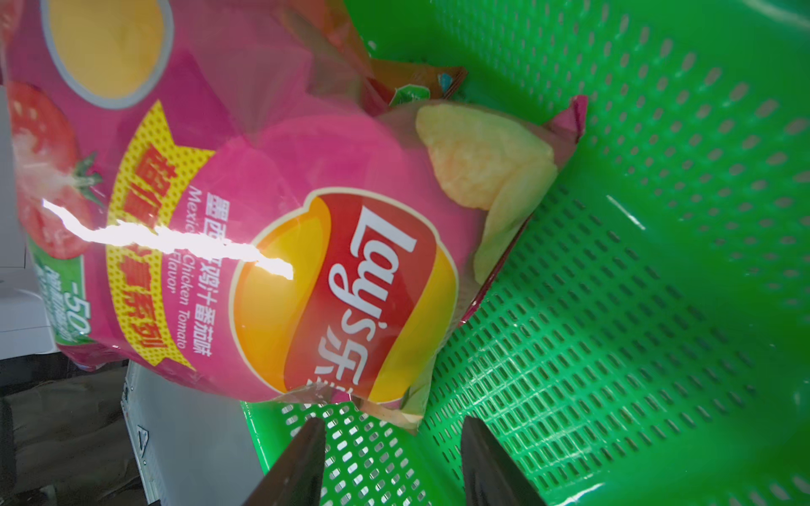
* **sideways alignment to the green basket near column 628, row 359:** right: 12.1cm
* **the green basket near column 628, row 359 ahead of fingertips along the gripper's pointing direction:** 5.0cm
